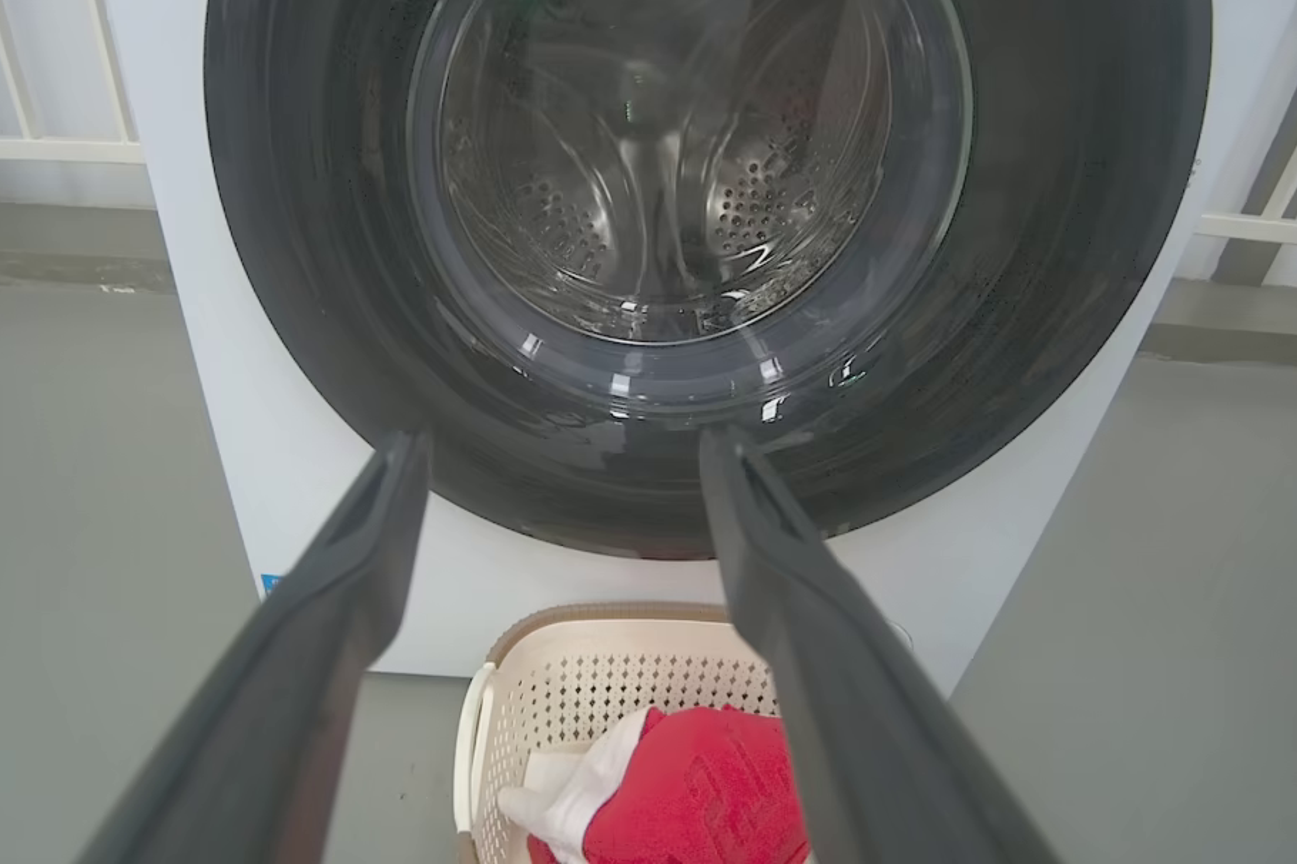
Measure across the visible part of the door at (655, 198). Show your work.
True span ≈ 49.5 cm
Opposite edges: (221, 198), (1182, 198)
Span in pixels = 1182 - 221 = 961 px
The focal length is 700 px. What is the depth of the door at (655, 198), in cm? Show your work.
Distance = focal length × true span / span in pixels = 700 × 49.5 / 961 = 36.1 cm
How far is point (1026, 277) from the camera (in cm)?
36.9
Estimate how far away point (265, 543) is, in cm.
56.2
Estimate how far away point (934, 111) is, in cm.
36.6
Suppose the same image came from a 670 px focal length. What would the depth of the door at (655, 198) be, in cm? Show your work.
Distance = focal length × true span / span in pixels = 670 × 49.5 / 961 = 34.5 cm
